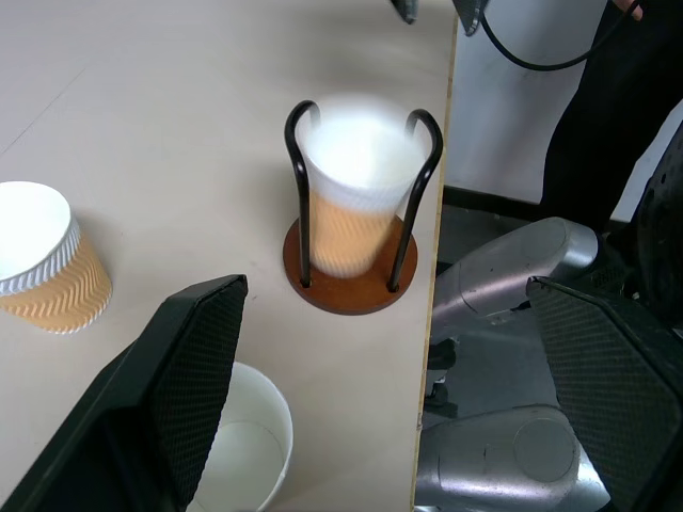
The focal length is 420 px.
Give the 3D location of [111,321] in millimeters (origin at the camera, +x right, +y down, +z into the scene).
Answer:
(-162, 45, 295)

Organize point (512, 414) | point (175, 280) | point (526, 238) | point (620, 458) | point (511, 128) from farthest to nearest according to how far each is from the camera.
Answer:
1. point (511, 128)
2. point (526, 238)
3. point (512, 414)
4. point (175, 280)
5. point (620, 458)

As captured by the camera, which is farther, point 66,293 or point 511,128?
point 511,128

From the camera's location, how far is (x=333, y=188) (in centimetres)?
23.2

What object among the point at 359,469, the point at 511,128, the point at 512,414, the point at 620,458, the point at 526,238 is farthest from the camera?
the point at 511,128

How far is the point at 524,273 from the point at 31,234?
47.4 cm

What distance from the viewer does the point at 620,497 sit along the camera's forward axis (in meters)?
0.070

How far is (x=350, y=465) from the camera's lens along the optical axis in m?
0.252

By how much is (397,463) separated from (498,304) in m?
0.353

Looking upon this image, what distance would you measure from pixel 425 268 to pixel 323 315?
0.088m

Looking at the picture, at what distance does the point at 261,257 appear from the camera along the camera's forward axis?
328mm

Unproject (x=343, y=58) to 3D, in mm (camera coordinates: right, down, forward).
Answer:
(2, -222, 464)

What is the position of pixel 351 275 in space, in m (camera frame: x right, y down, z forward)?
(0.008, 0.013, 0.312)

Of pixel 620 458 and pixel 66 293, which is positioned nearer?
pixel 620 458

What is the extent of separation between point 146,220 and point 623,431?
1.137ft

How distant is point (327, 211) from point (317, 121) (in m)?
0.057

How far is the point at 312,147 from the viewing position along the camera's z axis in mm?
246

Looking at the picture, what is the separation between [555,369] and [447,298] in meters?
0.554

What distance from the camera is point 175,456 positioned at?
0.066 m

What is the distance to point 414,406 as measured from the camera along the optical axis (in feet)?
0.892

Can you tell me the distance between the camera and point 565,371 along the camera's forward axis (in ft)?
0.290

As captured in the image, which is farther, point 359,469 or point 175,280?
point 175,280

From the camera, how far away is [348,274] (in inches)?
12.16
